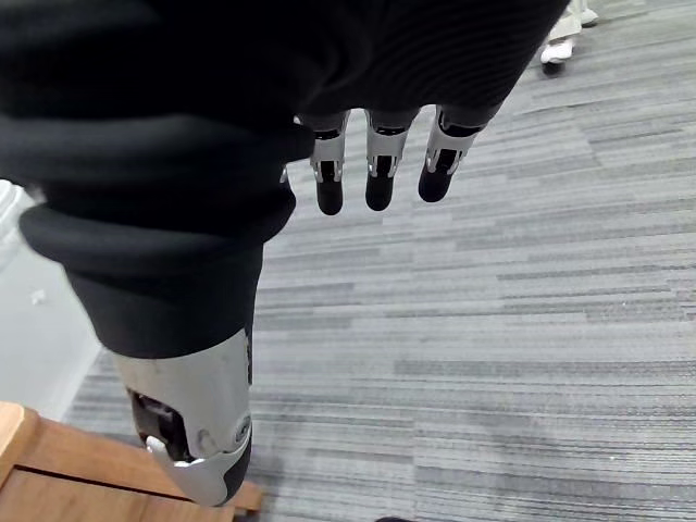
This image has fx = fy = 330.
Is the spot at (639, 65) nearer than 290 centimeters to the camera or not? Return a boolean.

true

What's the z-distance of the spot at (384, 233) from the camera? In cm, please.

97.8 centimeters or so.

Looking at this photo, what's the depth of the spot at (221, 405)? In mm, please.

Approximately 79 millimeters.

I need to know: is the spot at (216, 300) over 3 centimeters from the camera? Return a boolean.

true

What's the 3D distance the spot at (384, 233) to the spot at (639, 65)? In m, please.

About 1.198 meters, straight-line.

